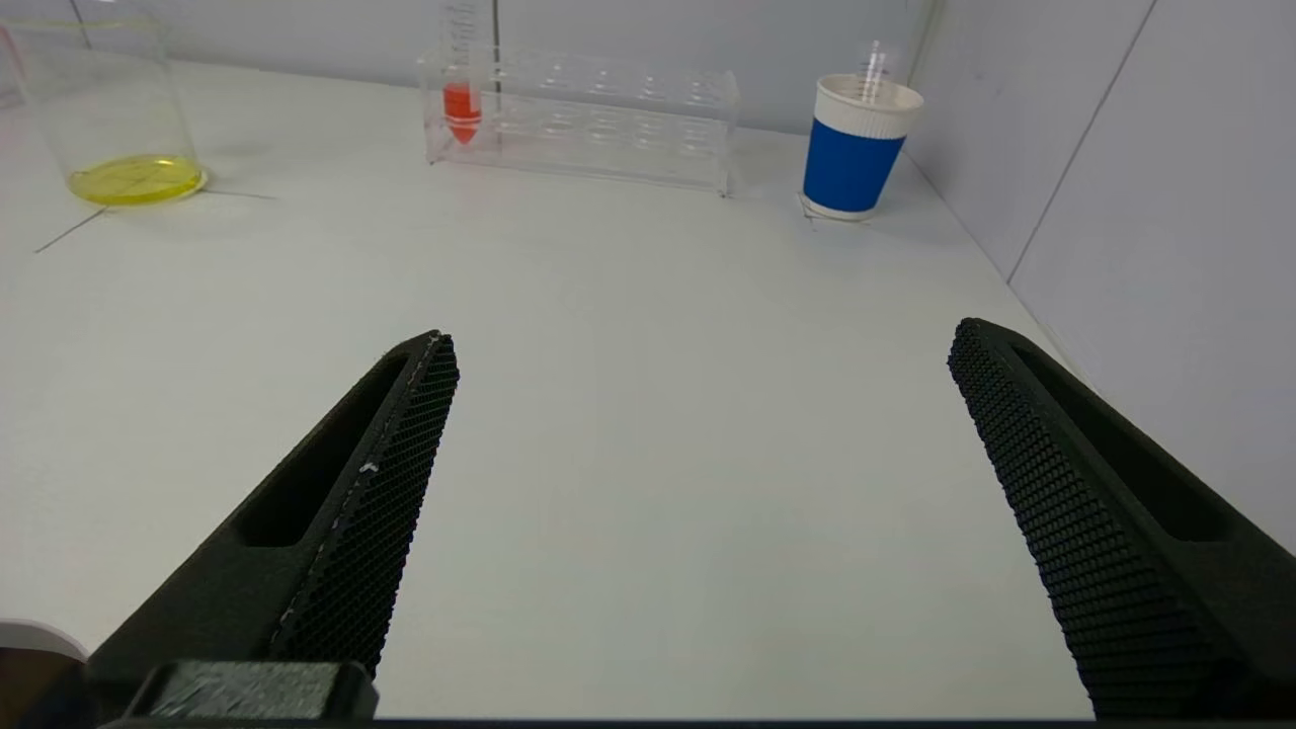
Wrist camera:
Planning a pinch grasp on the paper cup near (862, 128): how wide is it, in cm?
Approx. 6.3cm.

